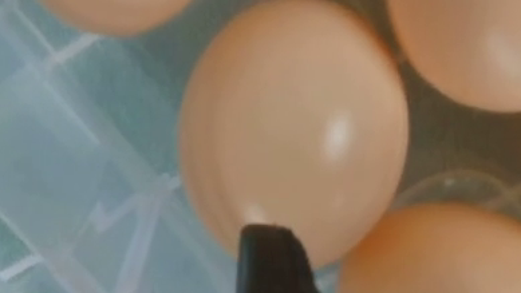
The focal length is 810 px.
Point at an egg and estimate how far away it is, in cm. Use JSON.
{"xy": [293, 127], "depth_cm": 13.8}
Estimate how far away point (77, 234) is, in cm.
14.3
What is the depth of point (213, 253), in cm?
18.8
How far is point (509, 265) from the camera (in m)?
0.145
